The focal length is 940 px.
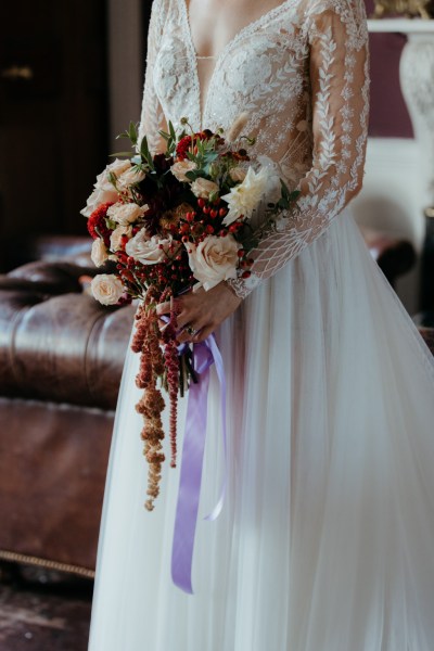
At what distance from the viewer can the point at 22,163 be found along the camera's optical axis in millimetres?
5617

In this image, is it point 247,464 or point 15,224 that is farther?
point 15,224

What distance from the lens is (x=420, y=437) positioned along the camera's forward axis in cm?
188

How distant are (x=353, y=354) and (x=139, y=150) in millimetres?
567

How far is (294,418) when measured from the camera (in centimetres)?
182

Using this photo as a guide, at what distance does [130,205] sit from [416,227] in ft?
13.0

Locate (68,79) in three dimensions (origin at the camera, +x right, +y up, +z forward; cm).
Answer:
(-93, 155, 589)

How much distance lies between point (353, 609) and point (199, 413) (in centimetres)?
48

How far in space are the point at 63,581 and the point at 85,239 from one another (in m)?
2.34

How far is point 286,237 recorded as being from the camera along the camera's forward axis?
1.70 m

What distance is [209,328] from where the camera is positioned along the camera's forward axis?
1704mm

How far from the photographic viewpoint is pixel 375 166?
5.39 metres

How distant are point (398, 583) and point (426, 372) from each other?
42cm

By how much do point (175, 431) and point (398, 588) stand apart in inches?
20.8

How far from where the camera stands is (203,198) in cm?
160

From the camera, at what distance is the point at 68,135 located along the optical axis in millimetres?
5988

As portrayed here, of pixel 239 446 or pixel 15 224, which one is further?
pixel 15 224

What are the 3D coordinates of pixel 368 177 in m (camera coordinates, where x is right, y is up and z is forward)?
(0.88, 0.86, 5.45)

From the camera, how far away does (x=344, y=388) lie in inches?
71.6

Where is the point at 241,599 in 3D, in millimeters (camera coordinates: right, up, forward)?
(47, -531, 1815)
